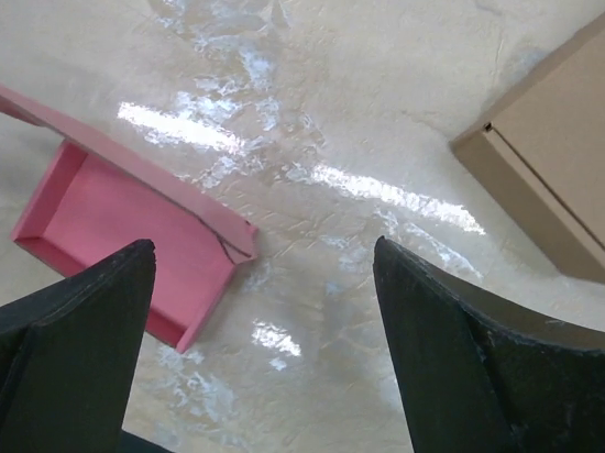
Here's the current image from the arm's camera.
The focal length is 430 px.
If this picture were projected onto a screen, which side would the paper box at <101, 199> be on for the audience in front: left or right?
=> left
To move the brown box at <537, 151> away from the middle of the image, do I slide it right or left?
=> right
